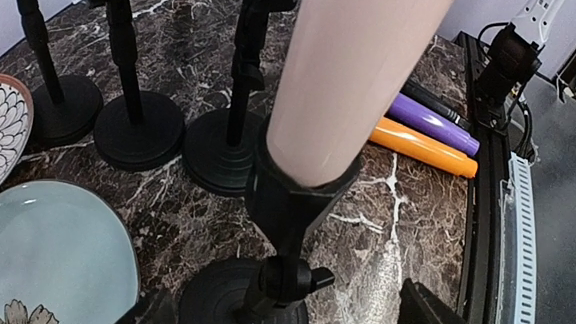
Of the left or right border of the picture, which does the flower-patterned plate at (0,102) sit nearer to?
left
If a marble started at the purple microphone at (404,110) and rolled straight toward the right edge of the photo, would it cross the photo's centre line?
no
